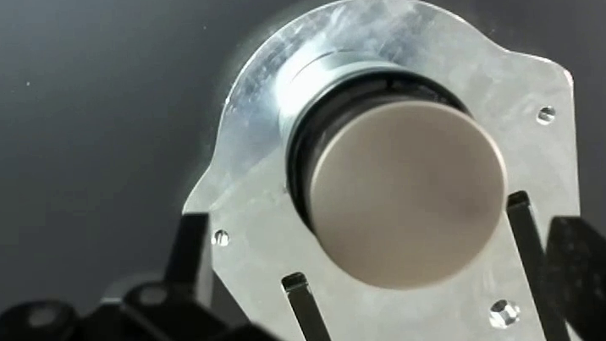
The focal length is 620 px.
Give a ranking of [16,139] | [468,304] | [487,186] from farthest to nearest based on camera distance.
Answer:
[468,304] > [16,139] > [487,186]

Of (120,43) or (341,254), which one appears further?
(120,43)

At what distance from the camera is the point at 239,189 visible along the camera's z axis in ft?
0.941

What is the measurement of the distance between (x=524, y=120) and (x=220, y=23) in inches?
5.72

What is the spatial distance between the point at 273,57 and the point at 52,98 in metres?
0.108

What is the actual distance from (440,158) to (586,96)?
17.5 cm

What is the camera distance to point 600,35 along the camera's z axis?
0.299 meters

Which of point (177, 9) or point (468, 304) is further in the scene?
point (468, 304)

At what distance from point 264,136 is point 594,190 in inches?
6.69

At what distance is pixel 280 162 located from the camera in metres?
0.284

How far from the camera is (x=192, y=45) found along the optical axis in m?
0.286

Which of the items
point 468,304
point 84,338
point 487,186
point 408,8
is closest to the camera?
point 84,338

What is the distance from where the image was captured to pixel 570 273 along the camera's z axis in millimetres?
151

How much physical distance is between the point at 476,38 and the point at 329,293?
0.137 m

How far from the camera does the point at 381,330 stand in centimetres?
31.4

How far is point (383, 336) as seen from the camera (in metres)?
0.315

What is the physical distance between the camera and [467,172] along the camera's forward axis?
0.167m

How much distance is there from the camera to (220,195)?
28.7 cm

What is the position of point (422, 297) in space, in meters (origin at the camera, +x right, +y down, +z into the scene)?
(0.059, 0.063, 0.311)

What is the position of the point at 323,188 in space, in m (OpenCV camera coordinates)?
(0.005, 0.005, 0.166)

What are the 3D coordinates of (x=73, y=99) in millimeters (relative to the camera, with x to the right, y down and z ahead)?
(-109, -34, 289)

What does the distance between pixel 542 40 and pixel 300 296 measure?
0.167 m

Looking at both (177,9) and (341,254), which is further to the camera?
(177,9)
